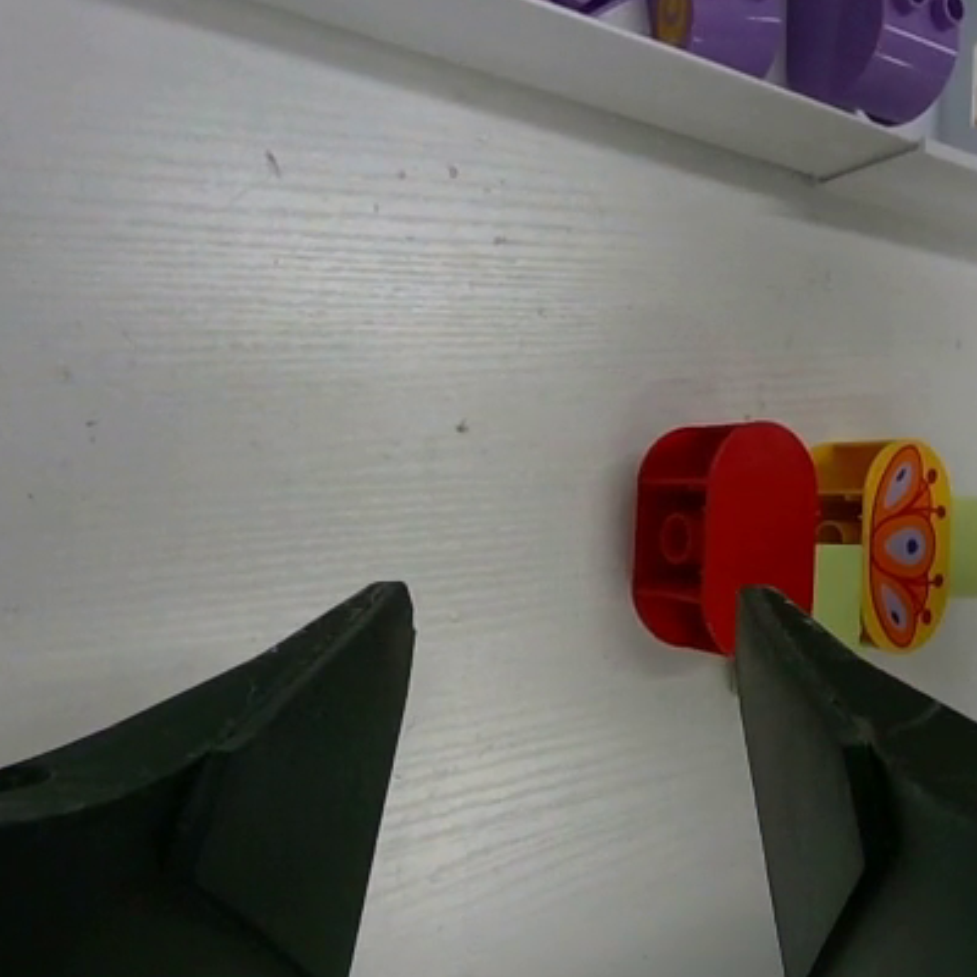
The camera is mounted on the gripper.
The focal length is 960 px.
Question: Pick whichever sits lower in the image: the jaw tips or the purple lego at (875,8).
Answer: The jaw tips are lower in the image.

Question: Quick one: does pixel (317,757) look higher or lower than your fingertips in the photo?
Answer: Pixel (317,757) is lower in the photo.

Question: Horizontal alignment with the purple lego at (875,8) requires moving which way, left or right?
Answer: Right, that's it.

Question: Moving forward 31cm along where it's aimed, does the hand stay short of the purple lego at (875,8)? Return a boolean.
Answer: False

